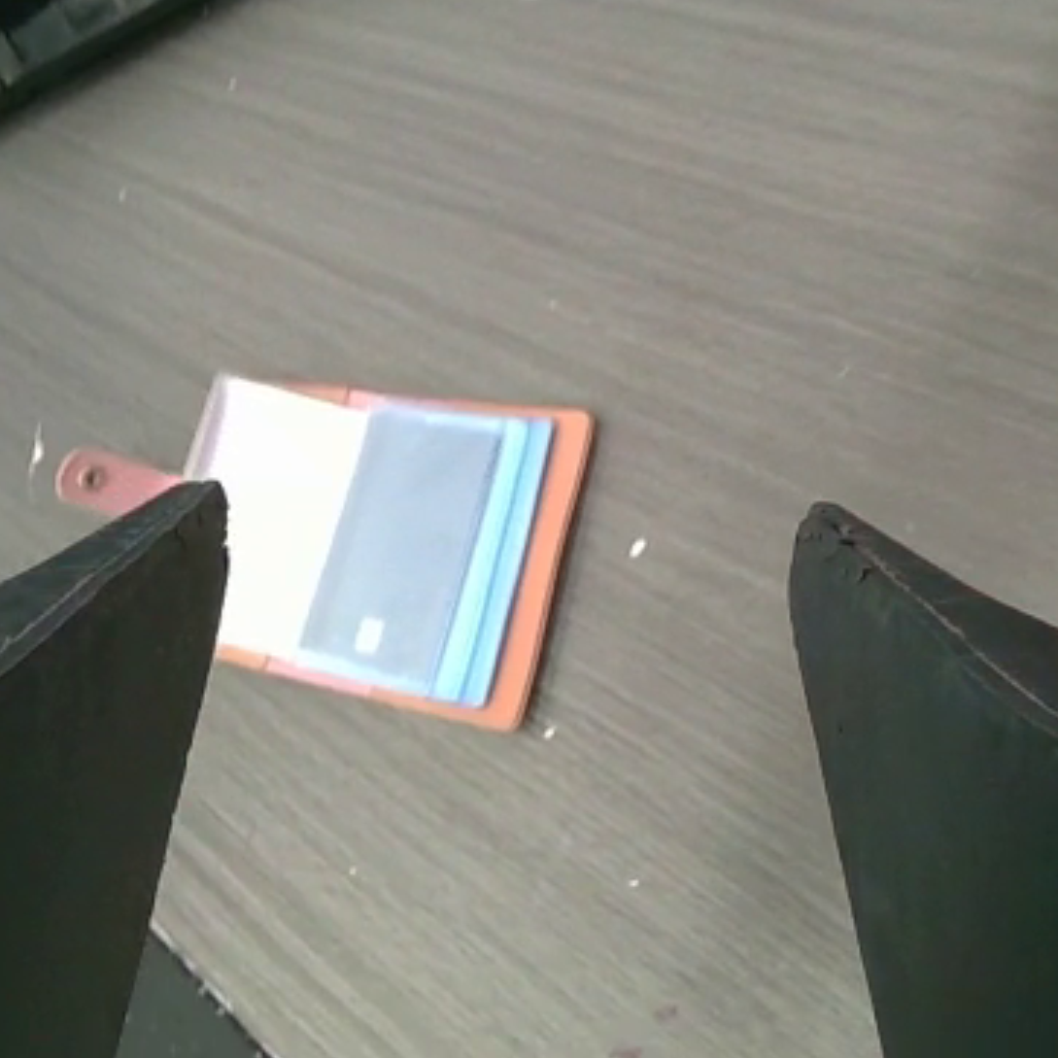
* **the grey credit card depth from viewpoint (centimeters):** 37.8
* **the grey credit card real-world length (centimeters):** 9.2
